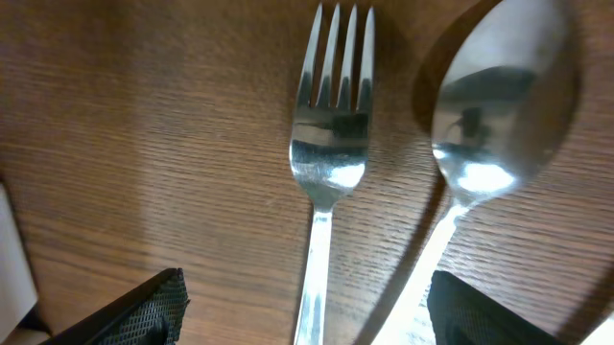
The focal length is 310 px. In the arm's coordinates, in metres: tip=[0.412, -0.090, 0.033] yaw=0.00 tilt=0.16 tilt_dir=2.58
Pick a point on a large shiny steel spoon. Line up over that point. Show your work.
Large shiny steel spoon: at (504, 109)
Going straight down, the gripper lands at: (316, 224)
Offset right in the picture ≈ 0.060 m
Offset up in the picture ≈ 0.050 m
Picture right, in the arm's axes = (cos(yaw), sin(yaw)) = (cos(0.00), sin(0.00)) = (1.000, 0.000)
Picture up, in the arm's axes = (-sin(yaw), cos(yaw)) = (0.000, 1.000)
Move = offset right × picture right + offset up × picture up = 0.060 × (1.000, 0.000) + 0.050 × (0.000, 1.000) = (0.060, 0.050) m
Target = tip + move = (0.412, -0.090) + (0.060, 0.050) = (0.472, -0.040) m
Distance to move = √(0.060² + 0.050²) = 0.078 m
Already lined up (within 0.02 m)? 0.078 ≥ 0.02, so no
